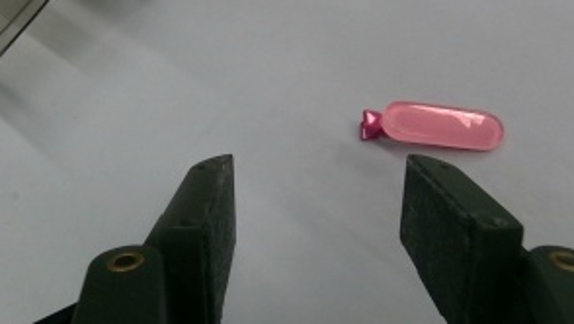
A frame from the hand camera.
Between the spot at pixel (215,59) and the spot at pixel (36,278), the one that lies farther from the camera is the spot at pixel (215,59).
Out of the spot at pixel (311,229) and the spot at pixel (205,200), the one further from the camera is the spot at pixel (311,229).
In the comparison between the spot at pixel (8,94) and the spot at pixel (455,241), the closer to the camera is the spot at pixel (455,241).
